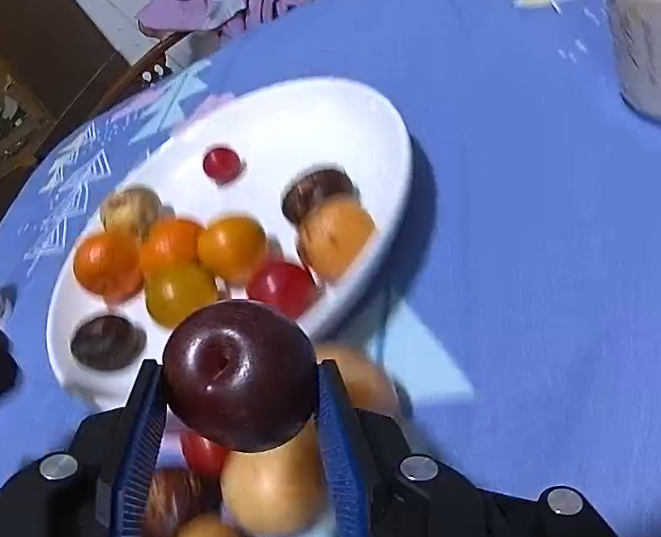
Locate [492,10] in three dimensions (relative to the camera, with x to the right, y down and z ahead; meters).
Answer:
(0.140, -0.204, 0.352)

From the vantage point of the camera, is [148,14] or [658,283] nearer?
[658,283]

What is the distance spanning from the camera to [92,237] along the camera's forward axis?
296mm

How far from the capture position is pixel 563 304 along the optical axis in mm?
192

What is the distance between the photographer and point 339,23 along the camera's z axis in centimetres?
45.5

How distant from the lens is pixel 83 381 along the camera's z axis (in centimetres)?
24.5

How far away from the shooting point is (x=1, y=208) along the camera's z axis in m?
1.16

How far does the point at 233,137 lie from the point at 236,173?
3.6cm

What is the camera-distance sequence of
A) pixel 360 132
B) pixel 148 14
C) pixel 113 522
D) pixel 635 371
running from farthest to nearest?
pixel 148 14 > pixel 360 132 > pixel 635 371 > pixel 113 522

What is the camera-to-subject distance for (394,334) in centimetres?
22.1

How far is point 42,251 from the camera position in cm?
46.5

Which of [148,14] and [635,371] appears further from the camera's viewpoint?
[148,14]

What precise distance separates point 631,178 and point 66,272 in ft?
1.19

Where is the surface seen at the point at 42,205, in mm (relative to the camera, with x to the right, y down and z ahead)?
(-361, -79, 552)

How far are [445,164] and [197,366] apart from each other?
20.7 centimetres

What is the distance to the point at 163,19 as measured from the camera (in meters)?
1.04

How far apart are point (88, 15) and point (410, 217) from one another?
148.3 centimetres

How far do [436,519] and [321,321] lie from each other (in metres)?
0.13

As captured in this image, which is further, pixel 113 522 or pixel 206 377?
pixel 206 377

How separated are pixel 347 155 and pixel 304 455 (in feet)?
0.61

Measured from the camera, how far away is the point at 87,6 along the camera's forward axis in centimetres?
124.8

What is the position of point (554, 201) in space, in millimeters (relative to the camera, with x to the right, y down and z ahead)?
(110, -31, 225)

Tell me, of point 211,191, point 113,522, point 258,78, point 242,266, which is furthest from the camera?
point 258,78
